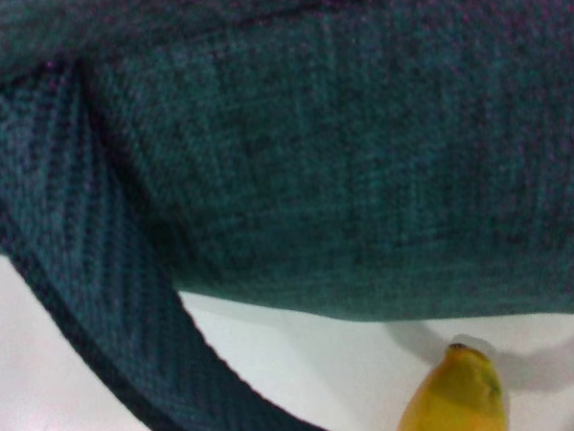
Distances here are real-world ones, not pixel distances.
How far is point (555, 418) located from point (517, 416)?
14 millimetres

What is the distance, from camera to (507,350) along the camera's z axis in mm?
223

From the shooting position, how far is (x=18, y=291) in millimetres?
256

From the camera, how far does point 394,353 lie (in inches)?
9.01

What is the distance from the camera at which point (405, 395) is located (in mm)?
226

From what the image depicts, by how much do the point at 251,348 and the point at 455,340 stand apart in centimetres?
8.1

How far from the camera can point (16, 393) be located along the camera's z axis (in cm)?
24.7

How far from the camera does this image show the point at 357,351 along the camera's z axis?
231 millimetres

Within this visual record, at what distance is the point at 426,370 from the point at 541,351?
4.4cm

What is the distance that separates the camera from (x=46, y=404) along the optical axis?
244 millimetres

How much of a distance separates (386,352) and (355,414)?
27mm

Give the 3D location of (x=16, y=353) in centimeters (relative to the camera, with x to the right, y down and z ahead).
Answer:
(-11.4, 5.9, 25.0)

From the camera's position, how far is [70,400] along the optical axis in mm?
243

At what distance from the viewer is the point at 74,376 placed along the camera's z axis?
0.245m

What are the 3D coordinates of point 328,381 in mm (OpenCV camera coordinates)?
(16, 66, 231)

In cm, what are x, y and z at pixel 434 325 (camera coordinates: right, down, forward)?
(5.9, 4.4, 23.0)
